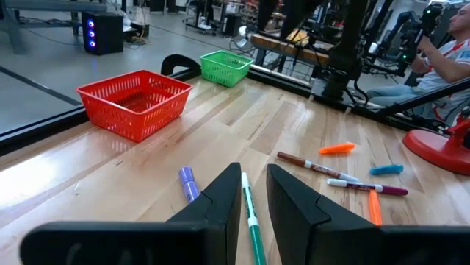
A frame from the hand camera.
### Moving straight at a fixed speed, which of the red-orange marker located at (345, 147) or the green marker located at (253, 225) would take the camera fewer seconds to touch?
the green marker

### In the camera's image, would moving the red-orange marker located at (345, 147) straight to the left head it toward the purple marker located at (186, 177)?
yes

### If a reach ended at the green marker located at (253, 225) instead of the red-orange marker located at (345, 147), which way must the arm go to fix it, left or right?
right

